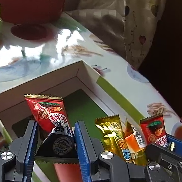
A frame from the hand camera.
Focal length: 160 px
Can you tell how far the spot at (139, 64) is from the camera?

Around 26 in

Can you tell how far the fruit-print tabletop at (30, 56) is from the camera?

Around 10 in

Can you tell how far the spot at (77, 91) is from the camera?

Around 9 in

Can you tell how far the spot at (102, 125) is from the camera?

Around 8 in

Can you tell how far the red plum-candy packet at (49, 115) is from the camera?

Around 5 in

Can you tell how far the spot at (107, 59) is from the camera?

Around 13 in

